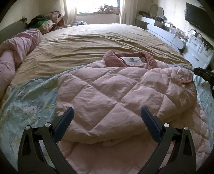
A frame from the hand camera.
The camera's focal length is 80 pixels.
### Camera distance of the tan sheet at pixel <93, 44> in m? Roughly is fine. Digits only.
0.48

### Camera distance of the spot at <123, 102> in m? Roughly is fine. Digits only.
0.15

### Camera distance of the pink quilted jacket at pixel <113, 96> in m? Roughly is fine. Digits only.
0.16

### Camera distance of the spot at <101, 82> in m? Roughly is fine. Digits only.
0.18

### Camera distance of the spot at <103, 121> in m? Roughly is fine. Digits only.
0.13

